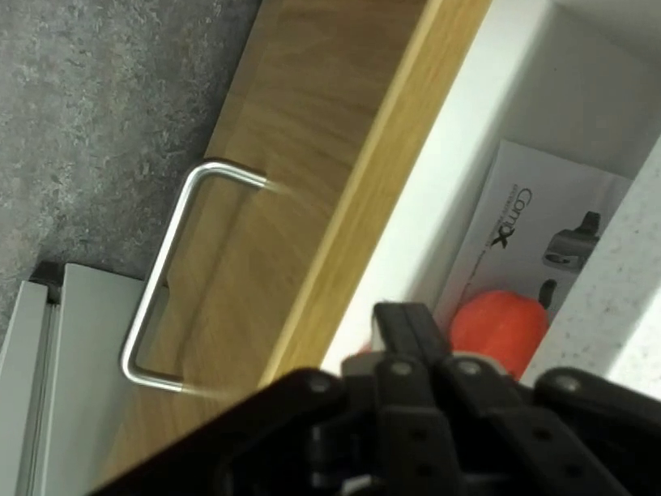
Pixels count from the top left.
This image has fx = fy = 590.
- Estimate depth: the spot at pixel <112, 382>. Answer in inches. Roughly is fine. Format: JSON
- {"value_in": 26}
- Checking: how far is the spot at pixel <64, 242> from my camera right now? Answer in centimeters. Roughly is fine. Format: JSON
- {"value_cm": 94}
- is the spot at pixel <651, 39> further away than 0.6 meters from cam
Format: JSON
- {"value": false}
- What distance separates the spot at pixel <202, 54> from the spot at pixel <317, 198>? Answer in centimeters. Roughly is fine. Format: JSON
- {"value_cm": 81}
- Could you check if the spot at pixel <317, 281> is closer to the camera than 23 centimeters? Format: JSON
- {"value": true}
